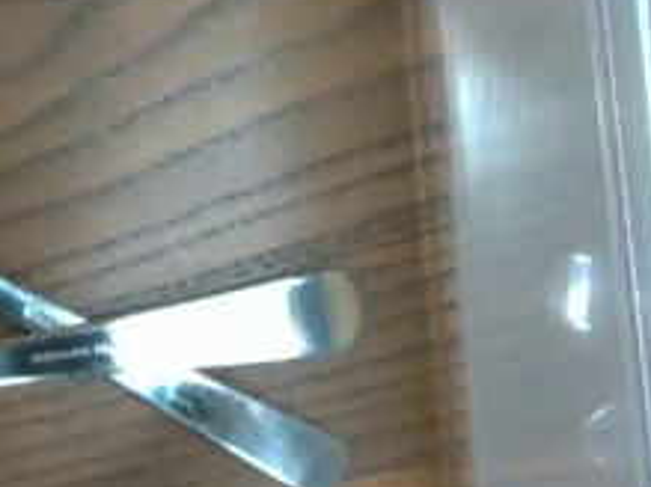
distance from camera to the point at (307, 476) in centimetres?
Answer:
That's 23.0 centimetres.
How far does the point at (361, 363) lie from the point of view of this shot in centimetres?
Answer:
Around 23.5 centimetres.
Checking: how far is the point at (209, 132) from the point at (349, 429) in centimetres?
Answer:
Somewhere around 7.7 centimetres.
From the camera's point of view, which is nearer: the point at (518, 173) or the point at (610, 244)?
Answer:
The point at (610, 244), I think.
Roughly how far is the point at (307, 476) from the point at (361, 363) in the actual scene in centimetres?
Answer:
Straight line: 2.9 centimetres.
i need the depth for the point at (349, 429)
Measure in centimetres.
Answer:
23.3 centimetres or so.
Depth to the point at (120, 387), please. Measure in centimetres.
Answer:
Its depth is about 21.9 centimetres.
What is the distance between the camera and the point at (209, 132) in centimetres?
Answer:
Roughly 22.5 centimetres.
